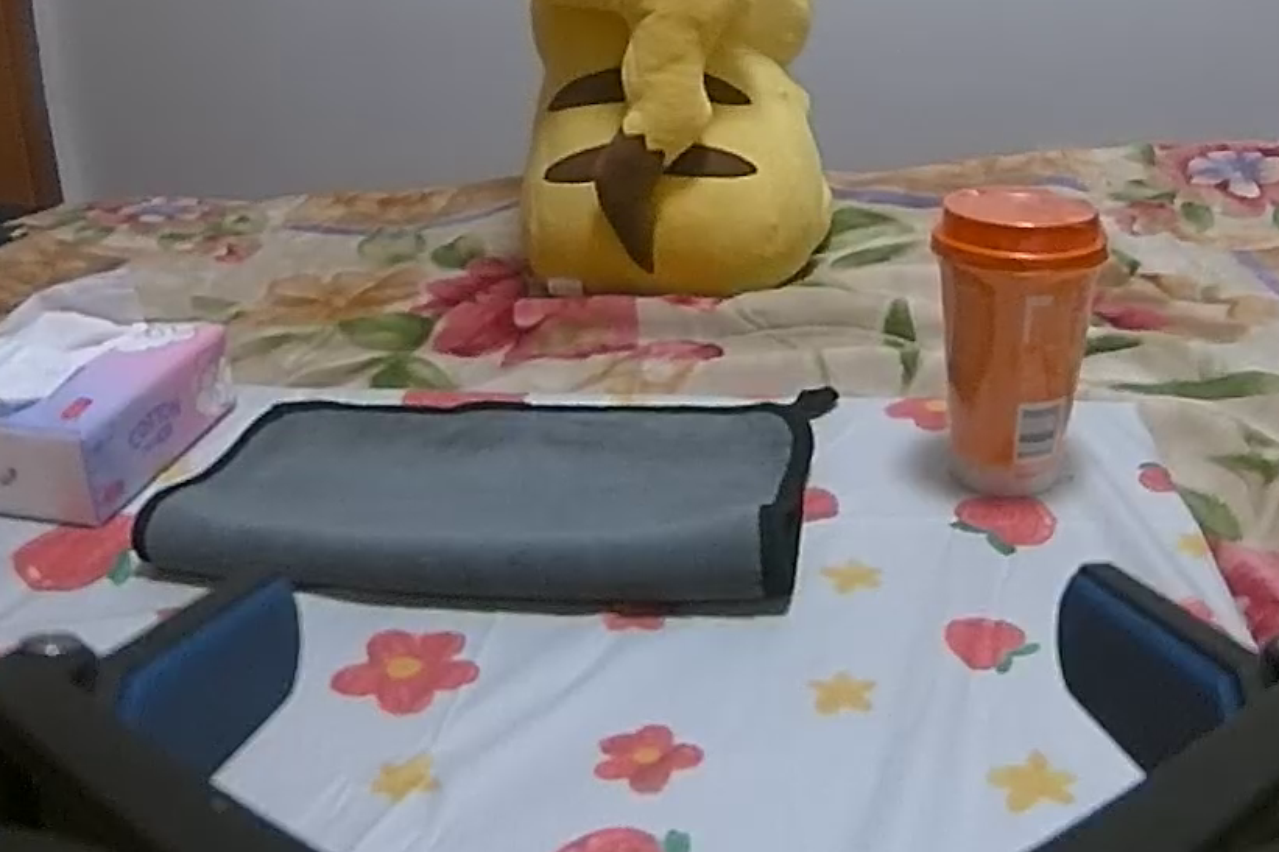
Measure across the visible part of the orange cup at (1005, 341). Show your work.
Actual size ≈ 6.4 cm
Edges: (946, 341), (1085, 341)
Size in pixels = 1085 − 946 = 139 px
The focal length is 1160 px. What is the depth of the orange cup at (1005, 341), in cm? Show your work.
Distance = focal length × actual size ÷ size in pixels = 1160 × 6.4 ÷ 139 = 53.4 cm
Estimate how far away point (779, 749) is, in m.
0.372
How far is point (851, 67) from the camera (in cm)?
182.6
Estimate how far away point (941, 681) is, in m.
0.402
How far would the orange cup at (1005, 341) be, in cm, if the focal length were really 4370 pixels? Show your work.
Distance = focal length × actual size ÷ size in pixels = 4370 × 6.4 ÷ 139 = 201.2 cm
